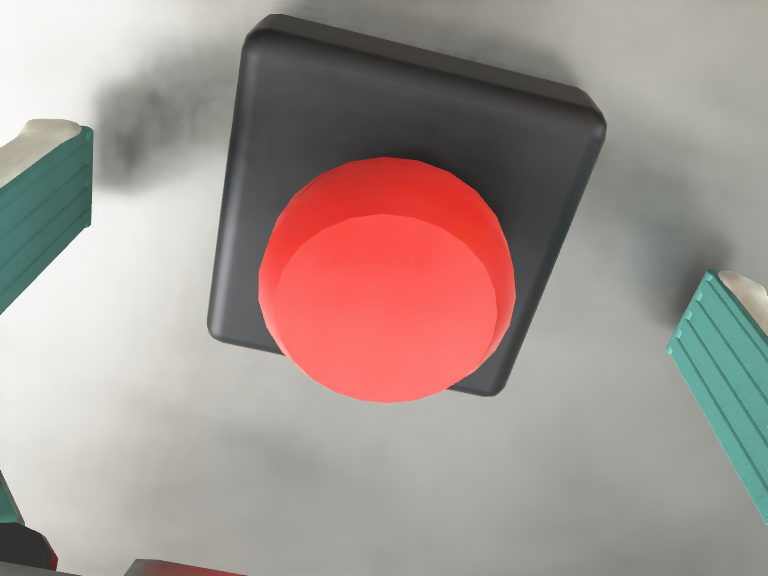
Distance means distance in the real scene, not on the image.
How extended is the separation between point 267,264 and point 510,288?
0.145ft

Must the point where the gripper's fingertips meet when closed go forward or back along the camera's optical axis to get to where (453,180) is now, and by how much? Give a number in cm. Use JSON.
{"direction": "back", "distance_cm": 4.3}

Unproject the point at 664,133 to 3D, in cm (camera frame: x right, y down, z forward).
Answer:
(6.4, -3.5, 16.3)

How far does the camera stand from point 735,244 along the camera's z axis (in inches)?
6.97

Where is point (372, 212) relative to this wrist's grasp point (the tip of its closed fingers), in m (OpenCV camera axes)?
(-0.006, -0.002, -0.053)

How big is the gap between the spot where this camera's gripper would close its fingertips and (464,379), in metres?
0.036

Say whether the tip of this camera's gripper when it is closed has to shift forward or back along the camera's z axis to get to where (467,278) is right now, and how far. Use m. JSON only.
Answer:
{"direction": "back", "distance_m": 0.047}

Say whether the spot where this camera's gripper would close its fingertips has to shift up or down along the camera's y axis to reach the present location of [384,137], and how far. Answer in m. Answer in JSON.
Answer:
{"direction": "up", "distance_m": 0.019}

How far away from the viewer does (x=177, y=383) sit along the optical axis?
0.205 meters

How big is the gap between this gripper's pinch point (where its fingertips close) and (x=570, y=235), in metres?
0.042

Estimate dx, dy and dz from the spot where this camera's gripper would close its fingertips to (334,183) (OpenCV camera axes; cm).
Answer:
(-1.2, -0.8, -4.7)

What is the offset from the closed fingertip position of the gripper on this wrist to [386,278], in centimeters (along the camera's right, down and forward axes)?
(-0.3, 0.9, -4.7)

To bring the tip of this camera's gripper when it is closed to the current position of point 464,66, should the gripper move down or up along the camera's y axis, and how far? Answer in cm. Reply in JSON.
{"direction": "up", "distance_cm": 3.4}

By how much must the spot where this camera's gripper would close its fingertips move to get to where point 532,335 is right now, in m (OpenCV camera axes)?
(0.036, 0.023, 0.020)

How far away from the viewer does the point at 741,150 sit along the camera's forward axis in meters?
0.165

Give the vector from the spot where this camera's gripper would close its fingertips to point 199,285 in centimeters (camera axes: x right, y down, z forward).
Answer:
(-5.2, 1.0, 1.6)

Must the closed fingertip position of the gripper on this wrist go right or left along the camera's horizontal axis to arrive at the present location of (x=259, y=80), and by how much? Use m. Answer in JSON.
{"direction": "left", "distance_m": 0.027}

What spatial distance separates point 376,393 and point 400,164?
4.4 cm

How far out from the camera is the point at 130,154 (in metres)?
0.170
